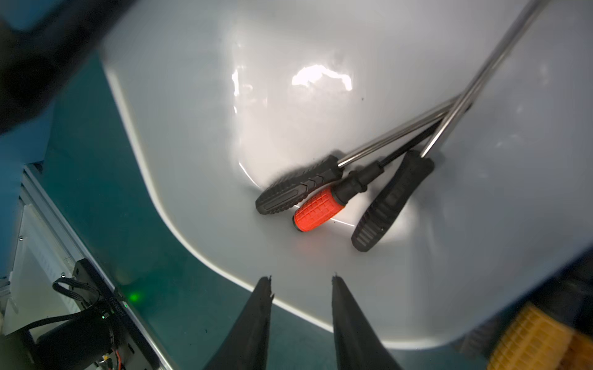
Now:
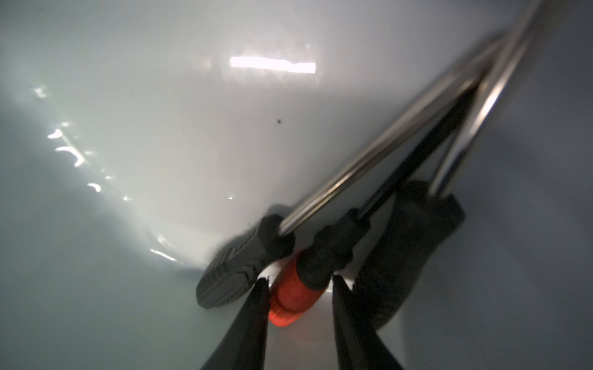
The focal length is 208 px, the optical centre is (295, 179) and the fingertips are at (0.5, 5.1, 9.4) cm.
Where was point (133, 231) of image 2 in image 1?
[235, 145]
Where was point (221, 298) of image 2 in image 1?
[279, 204]
